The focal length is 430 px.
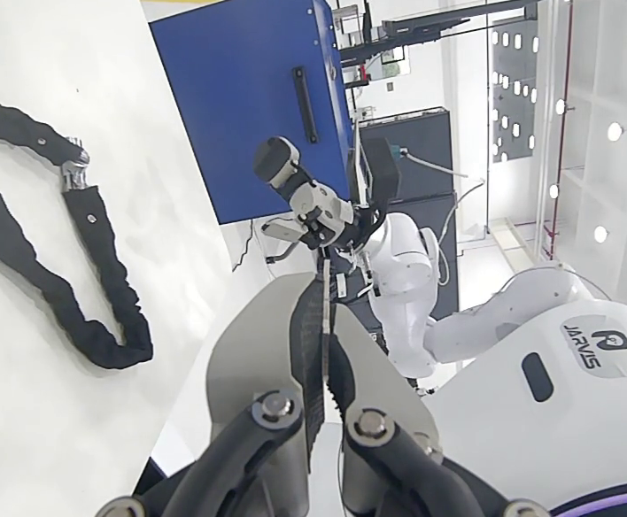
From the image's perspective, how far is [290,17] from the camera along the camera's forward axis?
0.807m

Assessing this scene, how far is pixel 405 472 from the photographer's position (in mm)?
74

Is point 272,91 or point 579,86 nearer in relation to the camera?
point 272,91

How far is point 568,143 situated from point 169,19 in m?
6.947

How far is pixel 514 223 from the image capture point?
6.819m

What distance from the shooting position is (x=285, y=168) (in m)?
0.496

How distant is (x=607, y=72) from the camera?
5.289 meters

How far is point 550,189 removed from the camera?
6.572 m

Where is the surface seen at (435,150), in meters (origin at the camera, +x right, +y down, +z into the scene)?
(1.102, -0.977, 3.923)

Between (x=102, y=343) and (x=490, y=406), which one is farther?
(x=490, y=406)

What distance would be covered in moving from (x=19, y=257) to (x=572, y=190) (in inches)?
288.89

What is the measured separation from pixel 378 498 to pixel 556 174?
24.839ft

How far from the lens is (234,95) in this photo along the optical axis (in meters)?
0.859

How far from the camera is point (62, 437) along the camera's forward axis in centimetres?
32.6

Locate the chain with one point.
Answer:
(0, 225)

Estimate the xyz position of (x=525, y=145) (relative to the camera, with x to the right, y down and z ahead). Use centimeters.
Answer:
(320.2, -170.6, 645.7)

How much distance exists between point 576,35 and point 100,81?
23.355 ft

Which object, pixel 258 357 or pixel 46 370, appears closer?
pixel 258 357
